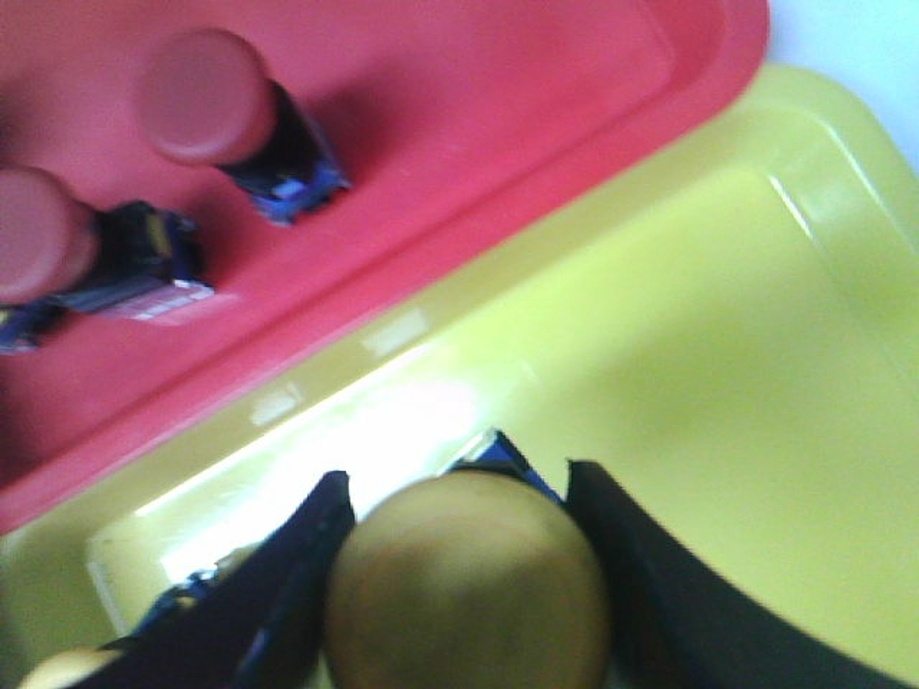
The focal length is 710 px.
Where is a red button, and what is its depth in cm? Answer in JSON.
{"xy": [206, 99], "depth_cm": 19.1}
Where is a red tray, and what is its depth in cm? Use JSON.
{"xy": [470, 114], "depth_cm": 25.7}
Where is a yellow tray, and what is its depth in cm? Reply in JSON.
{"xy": [704, 329], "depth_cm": 24.1}
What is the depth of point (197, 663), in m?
0.07
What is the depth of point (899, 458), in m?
0.23
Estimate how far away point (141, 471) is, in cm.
24.3
